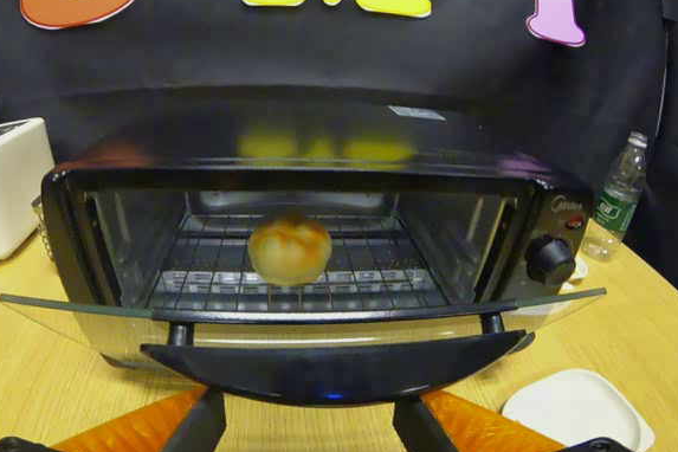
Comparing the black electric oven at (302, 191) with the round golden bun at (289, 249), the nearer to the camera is the black electric oven.
